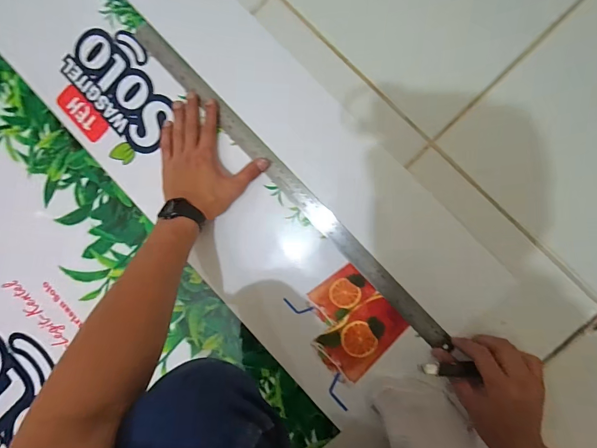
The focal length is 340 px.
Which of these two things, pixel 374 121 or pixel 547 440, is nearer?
pixel 374 121

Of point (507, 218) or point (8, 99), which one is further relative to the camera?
point (8, 99)

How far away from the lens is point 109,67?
1.564 ft

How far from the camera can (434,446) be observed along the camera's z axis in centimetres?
44.6

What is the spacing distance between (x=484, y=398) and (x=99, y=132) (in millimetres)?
630

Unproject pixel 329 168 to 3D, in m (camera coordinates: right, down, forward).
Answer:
(0.043, -0.083, 0.491)

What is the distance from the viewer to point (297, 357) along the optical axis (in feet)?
1.595

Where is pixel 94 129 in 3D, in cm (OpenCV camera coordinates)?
(-31.1, -14.5, 49.4)

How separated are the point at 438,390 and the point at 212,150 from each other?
1.434 feet

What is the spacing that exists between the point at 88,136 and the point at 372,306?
0.480 meters

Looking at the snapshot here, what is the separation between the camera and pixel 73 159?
19.54 inches

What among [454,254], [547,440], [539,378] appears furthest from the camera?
[454,254]

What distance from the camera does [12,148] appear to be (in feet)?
1.658

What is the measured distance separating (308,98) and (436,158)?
0.637 ft

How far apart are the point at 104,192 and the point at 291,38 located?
1.162 ft

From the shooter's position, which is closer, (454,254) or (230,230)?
(230,230)

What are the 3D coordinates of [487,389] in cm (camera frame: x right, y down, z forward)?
(22.0, 19.2, 42.1)

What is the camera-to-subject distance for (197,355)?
49.8cm

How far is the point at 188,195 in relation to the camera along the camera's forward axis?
17.02 inches

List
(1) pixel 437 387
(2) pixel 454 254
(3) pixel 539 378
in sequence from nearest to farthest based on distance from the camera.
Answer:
1. (3) pixel 539 378
2. (1) pixel 437 387
3. (2) pixel 454 254

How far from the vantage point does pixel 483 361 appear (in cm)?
42.5

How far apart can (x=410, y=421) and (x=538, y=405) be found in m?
0.144

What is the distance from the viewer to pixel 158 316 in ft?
1.102
